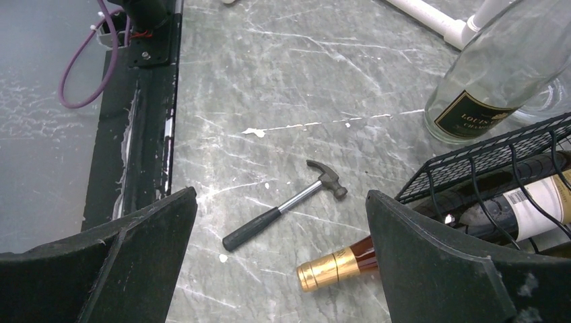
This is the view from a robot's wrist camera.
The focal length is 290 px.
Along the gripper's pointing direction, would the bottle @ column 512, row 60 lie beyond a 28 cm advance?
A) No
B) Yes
A
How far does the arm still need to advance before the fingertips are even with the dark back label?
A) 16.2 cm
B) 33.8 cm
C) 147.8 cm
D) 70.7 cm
A
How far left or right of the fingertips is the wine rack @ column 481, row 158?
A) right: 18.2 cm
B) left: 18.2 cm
A
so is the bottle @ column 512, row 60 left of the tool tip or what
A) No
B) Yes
A
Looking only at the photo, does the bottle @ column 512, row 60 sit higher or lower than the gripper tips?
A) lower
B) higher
B
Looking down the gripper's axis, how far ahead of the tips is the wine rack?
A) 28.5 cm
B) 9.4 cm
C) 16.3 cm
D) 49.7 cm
B
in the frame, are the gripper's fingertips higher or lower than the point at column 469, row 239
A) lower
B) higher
B
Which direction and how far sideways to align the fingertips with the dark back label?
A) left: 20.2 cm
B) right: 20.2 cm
B
